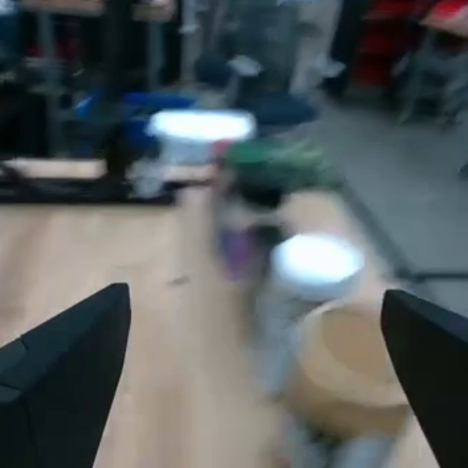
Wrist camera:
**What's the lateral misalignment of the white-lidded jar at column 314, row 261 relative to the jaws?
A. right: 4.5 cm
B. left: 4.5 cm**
A

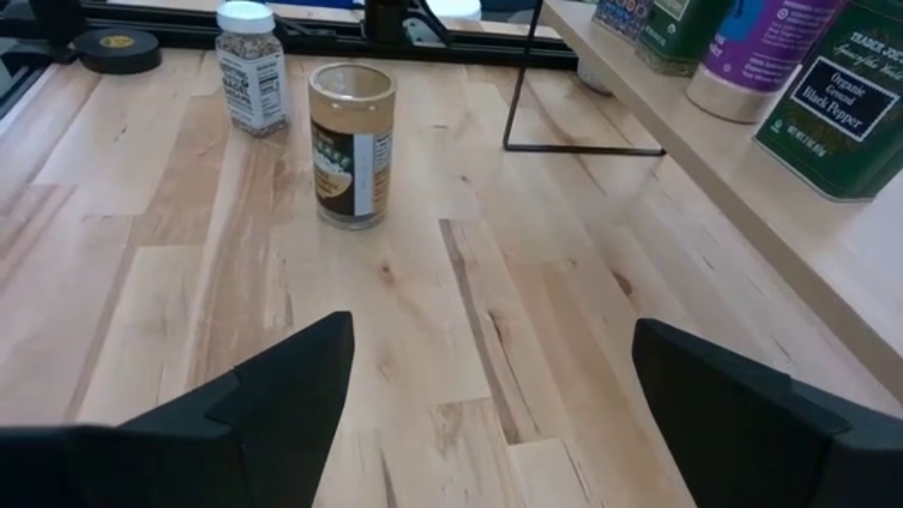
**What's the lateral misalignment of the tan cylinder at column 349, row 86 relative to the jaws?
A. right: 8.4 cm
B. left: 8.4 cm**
B

